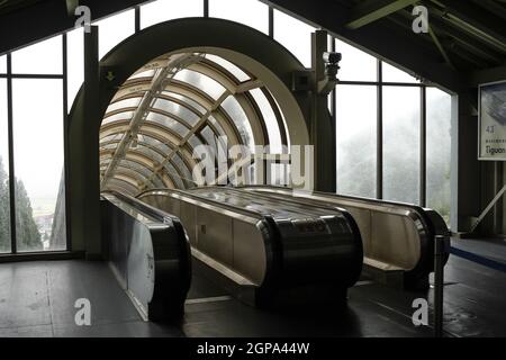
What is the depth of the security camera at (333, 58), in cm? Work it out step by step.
Endpoints: (322, 57), (342, 57)
Real span ≈ 33.6 cm
Span in pixels = 342 − 322 = 20 px
Focal length ≈ 580 px
Distance from the camera = focal length × real span ÷ span in pixels = 580 × 33.6 ÷ 20 = 974.4 cm
